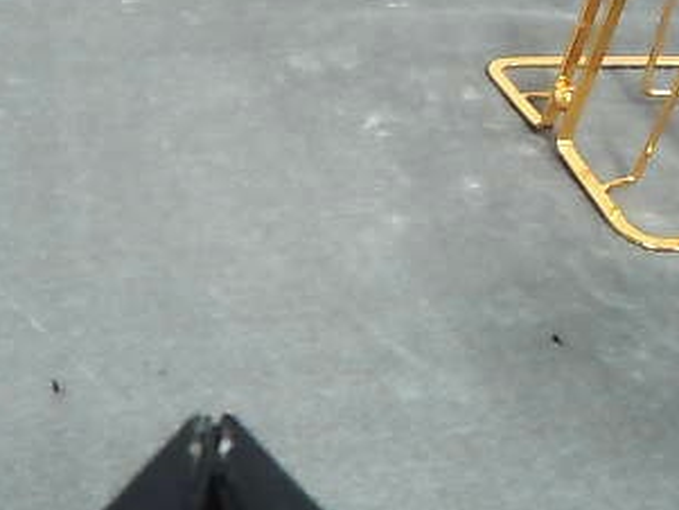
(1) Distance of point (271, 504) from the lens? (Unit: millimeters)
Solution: 104 mm
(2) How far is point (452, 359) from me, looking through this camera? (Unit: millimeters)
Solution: 295 mm
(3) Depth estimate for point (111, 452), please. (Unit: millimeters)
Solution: 247 mm
